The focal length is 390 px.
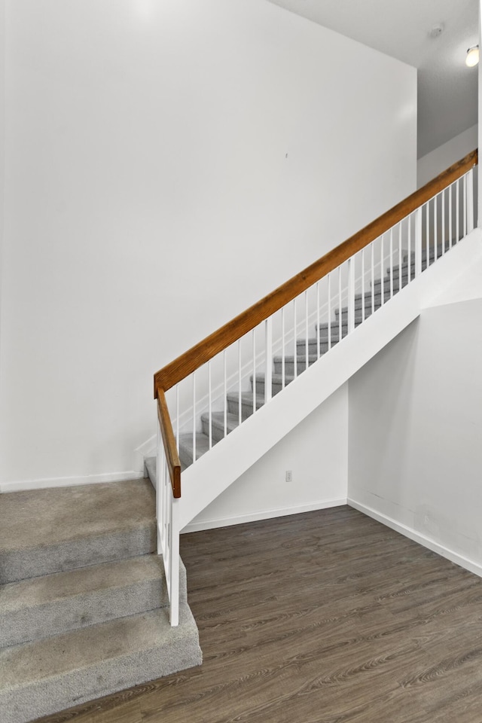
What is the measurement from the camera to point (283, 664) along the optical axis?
1.82m

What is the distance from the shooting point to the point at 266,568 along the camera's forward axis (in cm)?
269

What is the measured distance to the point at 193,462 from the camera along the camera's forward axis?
88.5 inches

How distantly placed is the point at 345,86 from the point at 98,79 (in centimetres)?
248

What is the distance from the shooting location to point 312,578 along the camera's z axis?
254 centimetres

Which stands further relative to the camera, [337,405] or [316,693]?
[337,405]

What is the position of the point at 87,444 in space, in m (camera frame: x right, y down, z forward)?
(-1.19, 0.65, 3.03)

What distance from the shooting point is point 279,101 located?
3.72 meters

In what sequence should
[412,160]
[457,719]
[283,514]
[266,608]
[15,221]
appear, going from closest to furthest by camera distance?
[457,719] → [266,608] → [15,221] → [283,514] → [412,160]

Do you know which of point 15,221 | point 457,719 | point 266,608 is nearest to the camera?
point 457,719

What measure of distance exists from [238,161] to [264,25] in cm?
134

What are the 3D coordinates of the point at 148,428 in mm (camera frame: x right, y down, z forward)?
(-753, 544, 3193)

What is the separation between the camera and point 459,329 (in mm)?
2734

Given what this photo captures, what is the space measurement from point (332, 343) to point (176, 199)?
70.4 inches

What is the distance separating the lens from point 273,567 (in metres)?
2.70

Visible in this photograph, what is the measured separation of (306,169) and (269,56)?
3.50 ft

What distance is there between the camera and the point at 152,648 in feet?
5.74

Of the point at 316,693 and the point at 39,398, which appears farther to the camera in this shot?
the point at 39,398

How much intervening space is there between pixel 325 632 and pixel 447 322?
84.2 inches

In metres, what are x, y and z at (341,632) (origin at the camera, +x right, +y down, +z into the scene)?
(0.52, 1.41, 2.04)

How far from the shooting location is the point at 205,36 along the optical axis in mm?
3414

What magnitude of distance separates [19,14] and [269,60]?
2070 millimetres
